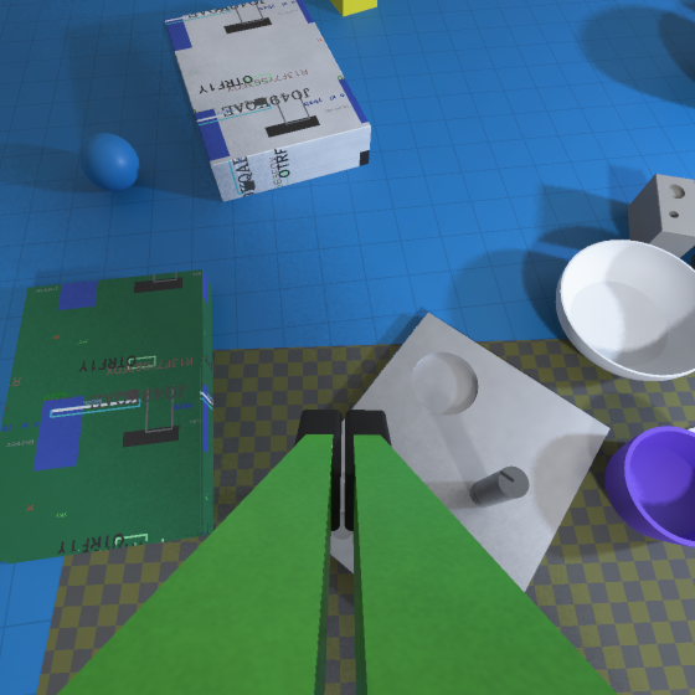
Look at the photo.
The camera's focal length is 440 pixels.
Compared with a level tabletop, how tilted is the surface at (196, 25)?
0°
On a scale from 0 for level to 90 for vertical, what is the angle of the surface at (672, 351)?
33°
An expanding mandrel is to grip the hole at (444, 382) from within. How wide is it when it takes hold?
5 centimetres
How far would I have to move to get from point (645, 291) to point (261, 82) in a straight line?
38 centimetres
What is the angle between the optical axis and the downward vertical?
24°
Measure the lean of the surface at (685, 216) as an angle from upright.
90°
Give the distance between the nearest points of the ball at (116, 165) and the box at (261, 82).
6 centimetres
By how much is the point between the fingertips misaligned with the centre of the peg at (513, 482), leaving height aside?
9 centimetres
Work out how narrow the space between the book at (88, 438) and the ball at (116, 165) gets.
10 centimetres
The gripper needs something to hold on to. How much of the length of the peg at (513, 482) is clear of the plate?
6 centimetres
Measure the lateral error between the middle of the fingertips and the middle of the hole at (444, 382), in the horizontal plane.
11 centimetres
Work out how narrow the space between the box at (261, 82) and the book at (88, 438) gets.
9 centimetres
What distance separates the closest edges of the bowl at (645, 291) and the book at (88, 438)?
26 centimetres
